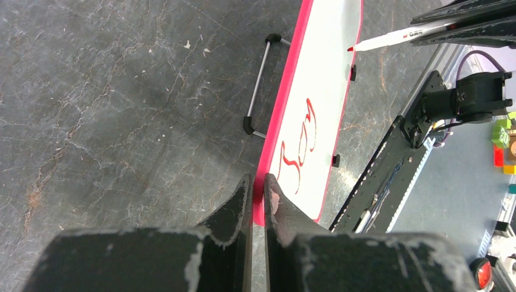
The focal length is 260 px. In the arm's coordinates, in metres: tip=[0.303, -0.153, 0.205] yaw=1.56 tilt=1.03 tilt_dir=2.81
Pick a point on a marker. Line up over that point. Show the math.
Marker: pixel (412, 33)
Spot straight below the gripper: (185, 172)
Error right in the image ≈ 0.129 m
Error up in the image ≈ 0.110 m
Image right, in the arm's axes = (cos(yaw), sin(yaw)) = (cos(1.56), sin(1.56)) = (0.011, 1.000)
Image up, in the arm's axes = (-sin(yaw), cos(yaw)) = (-1.000, 0.011)
Move = error right · image right + error up · image up = 0.129 · (0.011, 1.000) + 0.110 · (-1.000, 0.011) = (-0.109, 0.130) m
Goal = tip + move = (0.303, -0.153) + (-0.109, 0.130) = (0.194, -0.023) m
Distance to move = √((-0.109)² + 0.130²) = 0.170 m
Already lined up (within 0.02 m)? 0.170 ≥ 0.02, so no
